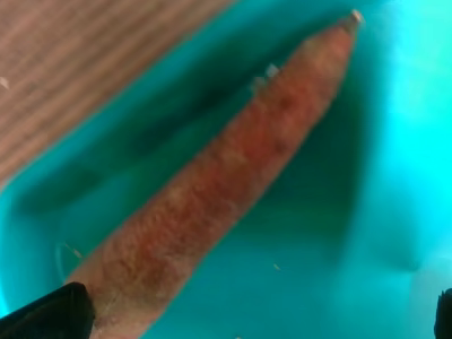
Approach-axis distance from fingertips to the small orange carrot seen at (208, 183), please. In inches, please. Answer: 0.6 inches ahead.
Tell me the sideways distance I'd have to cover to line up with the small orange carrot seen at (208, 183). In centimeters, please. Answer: Maybe 1.4 centimeters to the left.
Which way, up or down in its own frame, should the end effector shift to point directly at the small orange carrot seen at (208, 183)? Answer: It's up.
